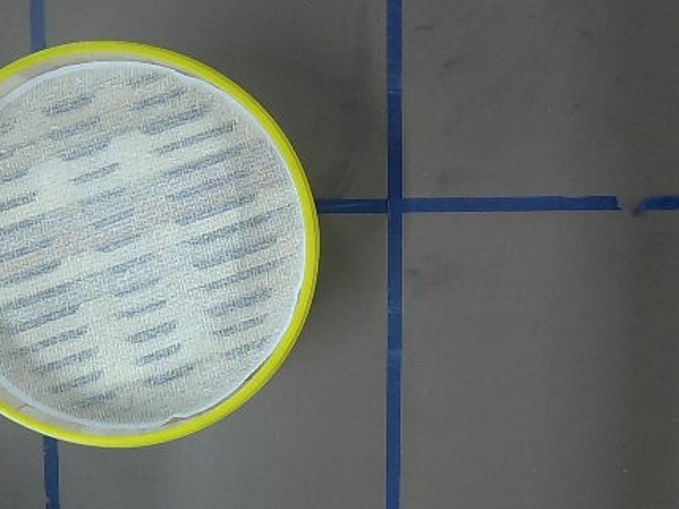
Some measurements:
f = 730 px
How far apart, point to point, are pixel (x=393, y=505) and pixel (x=572, y=340)? Measure in centimetres. Use a full sentence.

Pixel (x=572, y=340) lies at a distance from pixel (x=393, y=505) of about 17.2 centimeters.

Find the distance between pixel (x=284, y=323) and the camera. Measure in centimetres. Use a full sentence.

From where the picture was taken, pixel (x=284, y=323) is about 41.4 centimeters away.

Pixel (x=426, y=478) and pixel (x=94, y=294): which is further from the camera? Use a full sentence.

As for pixel (x=426, y=478) and pixel (x=94, y=294), the farther away is pixel (x=426, y=478).

Taking 30 centimeters as the threshold, is pixel (x=393, y=505) beyond it from the camera? True or false?

True.

Note to self: check how much farther pixel (x=572, y=340) is from the camera than pixel (x=254, y=296). Measure in centimetres. Use a full sentence.

With pixel (x=254, y=296) set to zero depth, pixel (x=572, y=340) sits at 9.6 centimeters.

the depth at pixel (x=108, y=310)? Measure in centimetres. Use a full sentence.

Seen from the camera, pixel (x=108, y=310) lies at a depth of 41.8 centimeters.

